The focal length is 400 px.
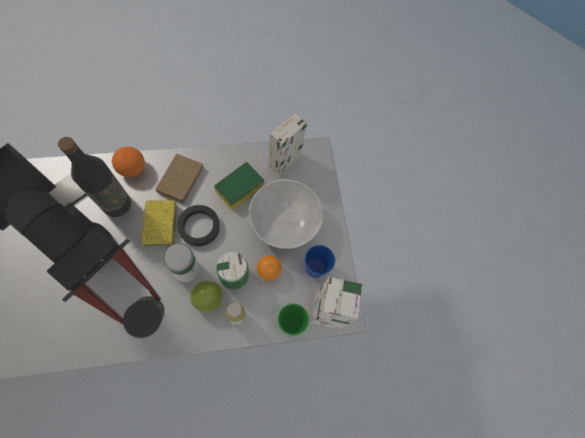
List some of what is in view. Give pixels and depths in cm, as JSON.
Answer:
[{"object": "bottle", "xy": [236, 313], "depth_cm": 88.6}, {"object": "box", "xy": [336, 303], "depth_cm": 81.1}, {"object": "jar", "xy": [232, 270], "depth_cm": 92.7}]

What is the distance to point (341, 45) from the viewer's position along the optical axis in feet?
7.405

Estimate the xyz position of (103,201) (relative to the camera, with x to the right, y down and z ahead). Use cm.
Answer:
(-44.8, -4.2, 95.9)

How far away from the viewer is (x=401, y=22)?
235.4cm

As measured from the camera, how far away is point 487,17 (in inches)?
95.32

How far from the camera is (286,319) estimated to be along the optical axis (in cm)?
99.0

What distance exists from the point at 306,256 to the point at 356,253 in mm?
876

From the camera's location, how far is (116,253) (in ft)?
2.017

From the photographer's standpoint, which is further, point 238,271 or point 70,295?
point 238,271

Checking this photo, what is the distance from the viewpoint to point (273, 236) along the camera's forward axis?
3.476 feet

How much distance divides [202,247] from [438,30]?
6.774 feet

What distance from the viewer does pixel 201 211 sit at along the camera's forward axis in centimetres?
105.9

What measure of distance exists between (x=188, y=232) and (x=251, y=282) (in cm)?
21.3

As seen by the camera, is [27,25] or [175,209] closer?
[175,209]

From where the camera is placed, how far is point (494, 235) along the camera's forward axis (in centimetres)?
190.9

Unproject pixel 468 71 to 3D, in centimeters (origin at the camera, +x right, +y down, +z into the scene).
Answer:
(98.4, -82.5, 225.9)

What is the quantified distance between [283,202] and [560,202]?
5.349 feet

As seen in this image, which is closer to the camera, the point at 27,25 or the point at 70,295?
the point at 70,295
